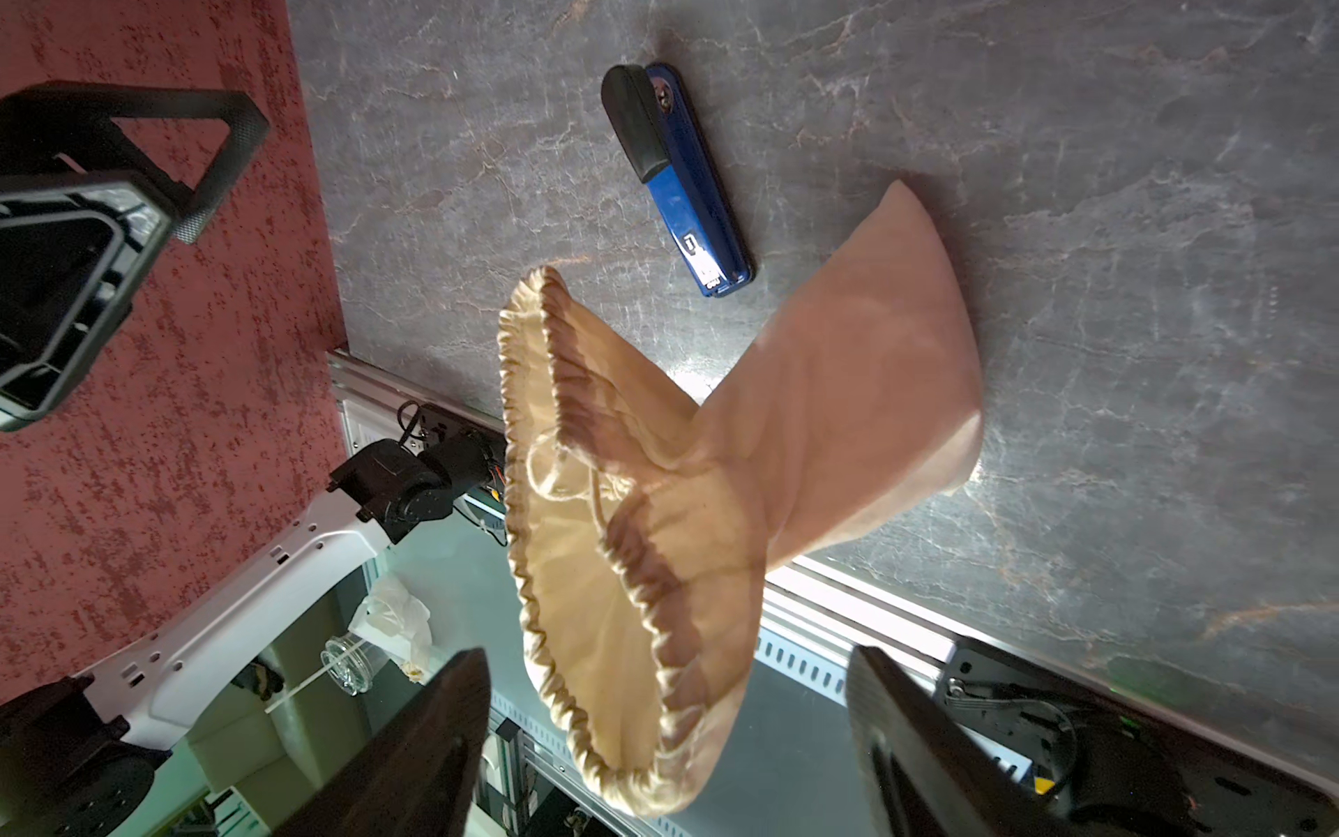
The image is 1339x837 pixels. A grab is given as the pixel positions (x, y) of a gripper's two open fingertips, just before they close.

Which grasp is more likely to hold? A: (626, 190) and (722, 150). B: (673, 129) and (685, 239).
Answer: A

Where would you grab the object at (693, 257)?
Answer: [[643, 211], [720, 158]]

